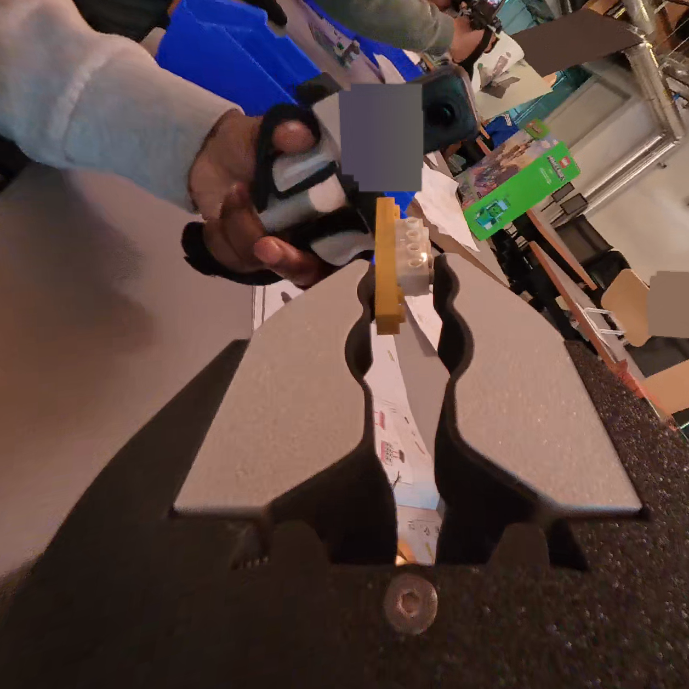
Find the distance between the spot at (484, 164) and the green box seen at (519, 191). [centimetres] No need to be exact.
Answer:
16
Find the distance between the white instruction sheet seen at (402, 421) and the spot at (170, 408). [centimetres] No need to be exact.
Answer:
35
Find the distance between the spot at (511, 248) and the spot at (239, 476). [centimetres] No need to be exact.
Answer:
293
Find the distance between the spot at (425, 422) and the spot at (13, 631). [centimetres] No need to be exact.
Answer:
41
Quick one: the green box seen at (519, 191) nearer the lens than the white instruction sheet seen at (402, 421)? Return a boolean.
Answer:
false
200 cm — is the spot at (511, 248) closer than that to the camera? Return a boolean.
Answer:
false
